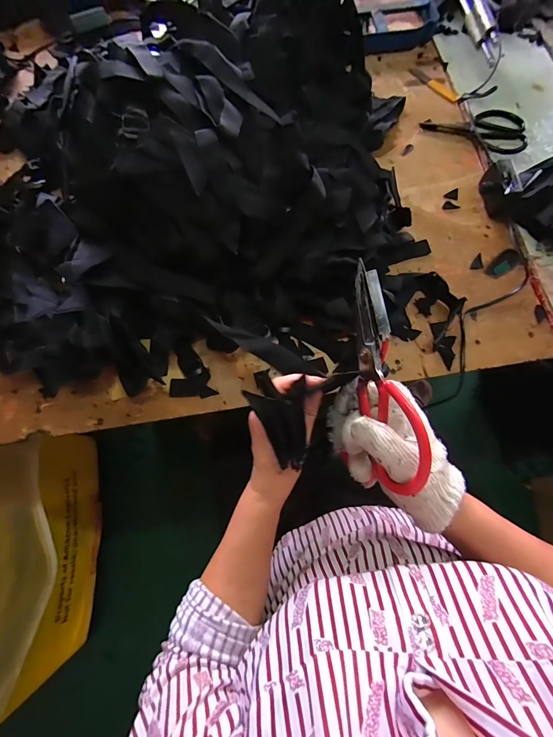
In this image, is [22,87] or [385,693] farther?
[22,87]

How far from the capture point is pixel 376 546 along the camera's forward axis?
0.335 m

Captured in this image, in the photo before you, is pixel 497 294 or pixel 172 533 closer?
pixel 497 294

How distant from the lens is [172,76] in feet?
1.284

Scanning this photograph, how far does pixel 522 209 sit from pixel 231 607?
661mm

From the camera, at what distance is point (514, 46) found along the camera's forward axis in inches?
24.45

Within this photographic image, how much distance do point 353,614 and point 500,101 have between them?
31.25 inches

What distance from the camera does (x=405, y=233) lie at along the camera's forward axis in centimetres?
52.3

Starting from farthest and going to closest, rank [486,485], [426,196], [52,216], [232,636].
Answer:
[486,485]
[426,196]
[52,216]
[232,636]

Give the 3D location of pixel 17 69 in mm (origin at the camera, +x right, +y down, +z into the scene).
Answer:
(-490, -564, 626)

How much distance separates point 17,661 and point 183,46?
3.424 feet

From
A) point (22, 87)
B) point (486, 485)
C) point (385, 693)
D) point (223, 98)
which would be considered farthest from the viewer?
point (486, 485)

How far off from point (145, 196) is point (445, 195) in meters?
0.468

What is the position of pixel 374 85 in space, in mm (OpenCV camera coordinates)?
(180, -518, 608)

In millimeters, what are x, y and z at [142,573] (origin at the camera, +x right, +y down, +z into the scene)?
(-448, 683, 1106)

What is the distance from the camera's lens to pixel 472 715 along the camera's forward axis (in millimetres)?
171

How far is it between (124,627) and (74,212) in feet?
3.918

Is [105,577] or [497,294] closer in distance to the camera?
[497,294]

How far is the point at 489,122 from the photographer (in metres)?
0.577

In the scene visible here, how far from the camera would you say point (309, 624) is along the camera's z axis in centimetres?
23.5

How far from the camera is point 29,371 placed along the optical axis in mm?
458

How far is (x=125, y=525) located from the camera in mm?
1131

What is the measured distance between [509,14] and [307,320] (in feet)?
2.326
